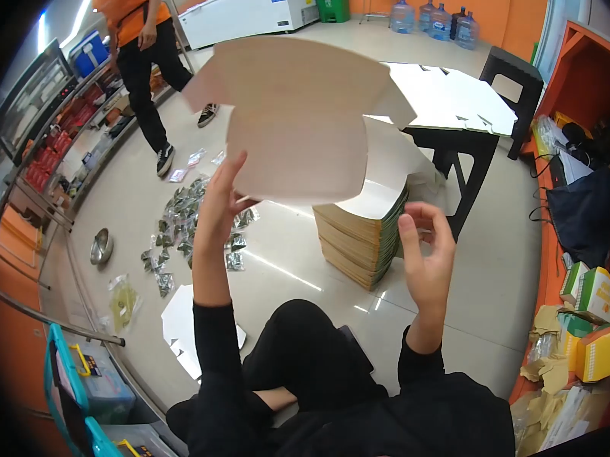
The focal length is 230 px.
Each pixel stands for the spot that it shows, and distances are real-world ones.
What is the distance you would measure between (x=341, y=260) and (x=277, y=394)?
15.95 inches

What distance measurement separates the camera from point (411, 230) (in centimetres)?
22.5

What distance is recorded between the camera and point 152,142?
1.126 m

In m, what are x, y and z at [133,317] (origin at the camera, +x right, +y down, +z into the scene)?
(-0.754, 0.372, 0.754)

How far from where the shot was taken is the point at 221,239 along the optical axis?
0.298 m

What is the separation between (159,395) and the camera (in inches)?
21.80

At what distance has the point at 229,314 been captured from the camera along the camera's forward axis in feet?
1.104

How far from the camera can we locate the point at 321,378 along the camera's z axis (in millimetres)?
460

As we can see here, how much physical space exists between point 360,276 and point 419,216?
0.377m

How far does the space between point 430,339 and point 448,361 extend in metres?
0.432

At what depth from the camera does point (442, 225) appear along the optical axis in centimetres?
22.4

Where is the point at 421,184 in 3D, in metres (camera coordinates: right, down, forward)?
(0.226, -0.087, 0.412)

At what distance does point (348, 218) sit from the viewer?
16.45 inches

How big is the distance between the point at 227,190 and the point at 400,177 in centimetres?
29.9

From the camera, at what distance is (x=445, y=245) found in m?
0.217

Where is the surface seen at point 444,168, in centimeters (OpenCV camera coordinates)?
(54.5, -24.3, 78.4)
